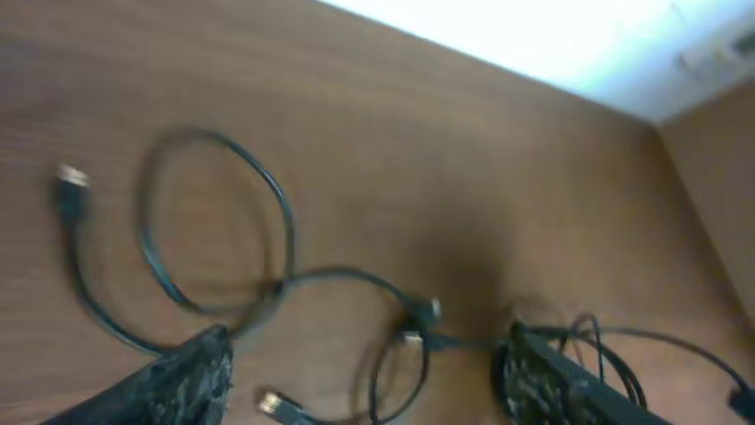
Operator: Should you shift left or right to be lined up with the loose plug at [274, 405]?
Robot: left
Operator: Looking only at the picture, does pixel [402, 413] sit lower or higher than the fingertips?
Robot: lower
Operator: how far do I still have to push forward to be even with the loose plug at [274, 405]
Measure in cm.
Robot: 10.6
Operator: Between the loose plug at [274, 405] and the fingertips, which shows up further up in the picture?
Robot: the fingertips
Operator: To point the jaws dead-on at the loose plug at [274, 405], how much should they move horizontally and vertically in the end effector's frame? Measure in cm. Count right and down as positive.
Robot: -7.1, 16.1
